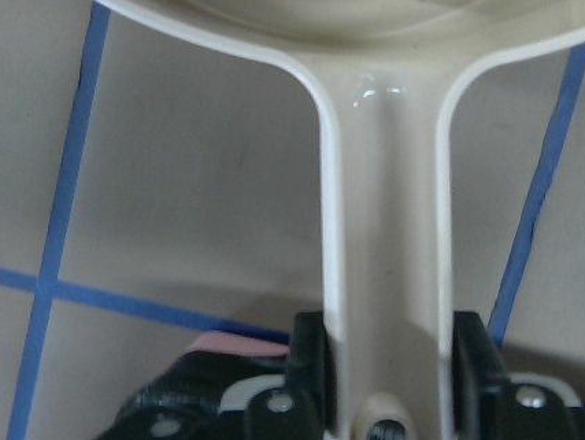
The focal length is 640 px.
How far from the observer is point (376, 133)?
0.150 meters

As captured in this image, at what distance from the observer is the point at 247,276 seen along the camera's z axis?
0.341 meters

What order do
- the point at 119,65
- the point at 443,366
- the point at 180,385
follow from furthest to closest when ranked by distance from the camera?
the point at 119,65 > the point at 180,385 > the point at 443,366

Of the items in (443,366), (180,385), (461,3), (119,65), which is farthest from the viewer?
(119,65)

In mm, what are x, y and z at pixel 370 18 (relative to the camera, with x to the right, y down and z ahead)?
(25, -64, 201)

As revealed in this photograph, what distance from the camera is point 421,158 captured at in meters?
0.147

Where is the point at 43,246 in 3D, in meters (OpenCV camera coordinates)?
(-0.129, 0.013, 0.344)

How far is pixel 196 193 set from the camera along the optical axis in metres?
0.336

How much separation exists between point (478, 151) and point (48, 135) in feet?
0.723

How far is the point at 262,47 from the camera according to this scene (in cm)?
15.5

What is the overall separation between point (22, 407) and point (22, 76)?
175mm

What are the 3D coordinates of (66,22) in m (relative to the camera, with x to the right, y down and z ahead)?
(-0.113, -0.099, 0.326)

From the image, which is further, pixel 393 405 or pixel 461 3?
pixel 461 3

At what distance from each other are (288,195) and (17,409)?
18.6 centimetres

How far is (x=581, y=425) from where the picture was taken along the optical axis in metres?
0.104

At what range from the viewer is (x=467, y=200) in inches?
12.87

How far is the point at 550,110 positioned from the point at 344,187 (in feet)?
0.699

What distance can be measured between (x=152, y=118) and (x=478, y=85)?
16.7 centimetres

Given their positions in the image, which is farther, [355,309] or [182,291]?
[182,291]

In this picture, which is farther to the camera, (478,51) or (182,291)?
(182,291)

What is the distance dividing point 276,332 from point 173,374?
11.1 cm

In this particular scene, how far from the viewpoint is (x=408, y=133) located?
14.8 centimetres

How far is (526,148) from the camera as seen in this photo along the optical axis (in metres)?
0.321
